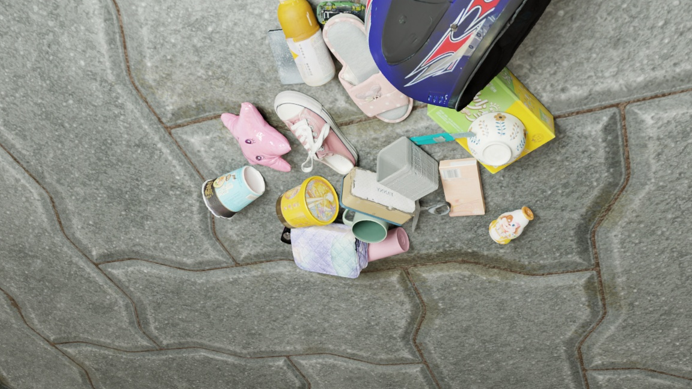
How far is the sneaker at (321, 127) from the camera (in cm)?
119.3
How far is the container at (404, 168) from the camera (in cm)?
120.6
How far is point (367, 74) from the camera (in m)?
1.040
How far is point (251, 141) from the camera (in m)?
1.181
